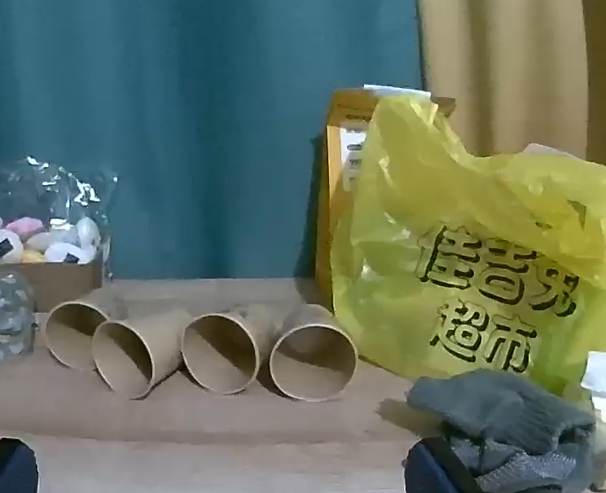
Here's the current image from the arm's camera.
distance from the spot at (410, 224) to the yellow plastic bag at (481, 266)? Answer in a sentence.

They're about 3.2 inches apart.

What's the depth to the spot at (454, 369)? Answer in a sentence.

Its depth is about 17.2 inches.

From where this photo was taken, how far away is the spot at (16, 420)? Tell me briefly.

Somewhere near 14.2 inches.

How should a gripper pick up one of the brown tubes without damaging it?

Grip it gently so that its thin wall isn't crushed.

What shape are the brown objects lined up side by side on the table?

They are hollow cylinders with round openings.

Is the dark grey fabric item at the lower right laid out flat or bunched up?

It is bunched up in a heap.

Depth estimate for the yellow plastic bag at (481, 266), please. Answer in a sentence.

That's 17.8 inches.

